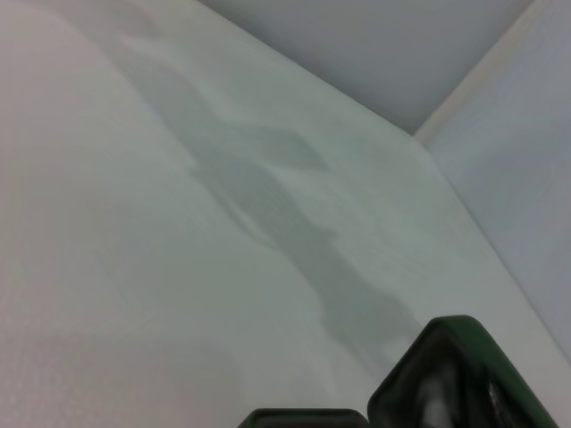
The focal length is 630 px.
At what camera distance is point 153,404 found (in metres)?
0.203

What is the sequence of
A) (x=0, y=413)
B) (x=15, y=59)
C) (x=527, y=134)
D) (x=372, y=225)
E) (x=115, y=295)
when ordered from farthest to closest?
(x=527, y=134), (x=372, y=225), (x=15, y=59), (x=115, y=295), (x=0, y=413)

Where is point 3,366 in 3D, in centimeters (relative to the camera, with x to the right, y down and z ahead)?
(-7.9, 4.3, 18.3)

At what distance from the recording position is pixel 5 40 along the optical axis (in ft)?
1.011

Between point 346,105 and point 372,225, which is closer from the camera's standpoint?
point 372,225

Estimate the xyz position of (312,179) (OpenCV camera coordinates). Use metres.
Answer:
(0.018, -0.023, 0.419)

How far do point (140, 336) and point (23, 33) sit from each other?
0.184 meters

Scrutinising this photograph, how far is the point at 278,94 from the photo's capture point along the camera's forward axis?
1.617ft

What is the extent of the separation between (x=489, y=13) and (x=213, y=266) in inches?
18.01

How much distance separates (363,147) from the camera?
0.538m

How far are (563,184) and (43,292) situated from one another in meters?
0.431

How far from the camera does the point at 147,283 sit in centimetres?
24.3

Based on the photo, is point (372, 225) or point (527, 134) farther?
point (527, 134)

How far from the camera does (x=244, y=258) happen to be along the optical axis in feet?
0.976

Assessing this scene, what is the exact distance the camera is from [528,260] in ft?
1.672

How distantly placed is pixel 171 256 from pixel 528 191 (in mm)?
373

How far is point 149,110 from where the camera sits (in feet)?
1.147

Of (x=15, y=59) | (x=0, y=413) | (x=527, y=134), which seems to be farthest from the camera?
(x=527, y=134)

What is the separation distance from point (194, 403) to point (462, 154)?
0.469 meters

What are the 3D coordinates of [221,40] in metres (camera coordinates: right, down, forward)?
(-0.049, -0.133, 0.495)

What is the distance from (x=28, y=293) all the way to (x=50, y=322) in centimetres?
1.3

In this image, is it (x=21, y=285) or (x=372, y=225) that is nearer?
(x=21, y=285)

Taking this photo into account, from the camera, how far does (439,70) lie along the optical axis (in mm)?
642
